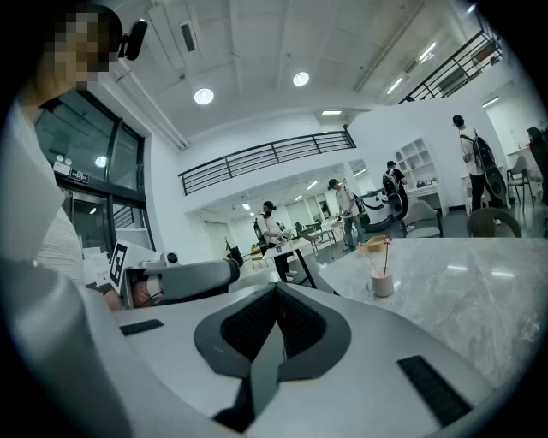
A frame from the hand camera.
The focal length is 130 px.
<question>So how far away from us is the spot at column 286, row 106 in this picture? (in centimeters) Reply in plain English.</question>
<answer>The spot at column 286, row 106 has a depth from the camera of 359 centimeters.</answer>
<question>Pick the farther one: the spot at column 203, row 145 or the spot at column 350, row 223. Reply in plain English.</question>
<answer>Measured from the camera, the farther of the spot at column 203, row 145 and the spot at column 350, row 223 is the spot at column 203, row 145.</answer>
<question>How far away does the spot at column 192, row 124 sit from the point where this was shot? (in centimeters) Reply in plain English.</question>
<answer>The picture puts the spot at column 192, row 124 at a depth of 308 centimeters.</answer>
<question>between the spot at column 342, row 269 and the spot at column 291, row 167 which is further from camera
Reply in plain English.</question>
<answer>Of the spot at column 342, row 269 and the spot at column 291, row 167, the one with the larger depth is the spot at column 291, row 167.</answer>
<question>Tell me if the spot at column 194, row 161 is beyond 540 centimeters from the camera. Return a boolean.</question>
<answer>False</answer>
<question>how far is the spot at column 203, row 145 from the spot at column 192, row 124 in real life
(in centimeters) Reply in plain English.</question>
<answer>The estimated distance from the spot at column 203, row 145 to the spot at column 192, row 124 is 80 centimeters.</answer>
